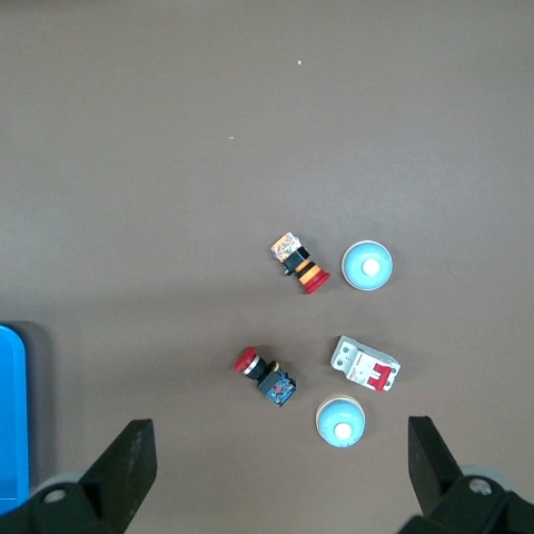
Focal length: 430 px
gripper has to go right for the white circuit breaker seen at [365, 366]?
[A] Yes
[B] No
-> [A]
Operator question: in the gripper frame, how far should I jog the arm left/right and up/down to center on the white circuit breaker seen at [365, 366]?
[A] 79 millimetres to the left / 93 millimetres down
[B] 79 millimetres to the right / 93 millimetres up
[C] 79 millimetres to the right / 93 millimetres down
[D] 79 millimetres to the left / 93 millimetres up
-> [C]
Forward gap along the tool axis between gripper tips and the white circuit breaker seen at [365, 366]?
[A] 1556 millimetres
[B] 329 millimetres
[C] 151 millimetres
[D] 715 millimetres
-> [B]
